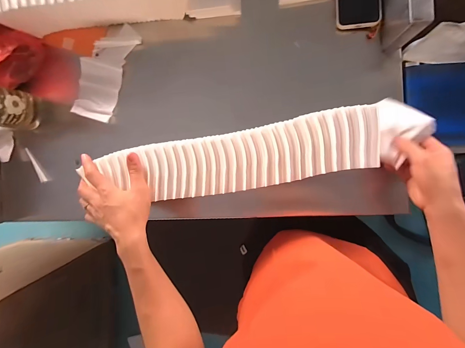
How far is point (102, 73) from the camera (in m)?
0.519
